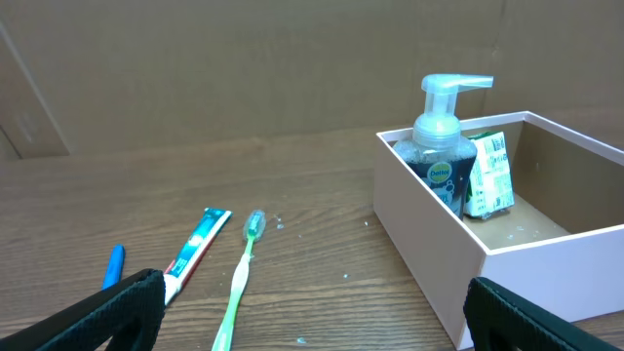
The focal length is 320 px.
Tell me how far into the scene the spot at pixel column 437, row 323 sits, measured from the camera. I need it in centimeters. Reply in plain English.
25.7 centimeters.
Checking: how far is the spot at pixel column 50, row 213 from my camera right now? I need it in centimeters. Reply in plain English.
It's roughly 43.9 centimeters from the lens.
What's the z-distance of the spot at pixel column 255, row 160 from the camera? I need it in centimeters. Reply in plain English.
Looks like 53.2 centimeters.
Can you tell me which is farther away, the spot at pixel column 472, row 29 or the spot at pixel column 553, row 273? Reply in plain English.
Farther: the spot at pixel column 472, row 29
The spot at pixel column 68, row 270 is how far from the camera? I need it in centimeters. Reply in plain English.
The depth is 33.9 centimeters.
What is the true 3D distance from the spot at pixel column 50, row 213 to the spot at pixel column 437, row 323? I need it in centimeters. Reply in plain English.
They're about 51.0 centimeters apart.
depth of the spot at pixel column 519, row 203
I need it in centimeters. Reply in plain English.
Depth: 37.9 centimeters.
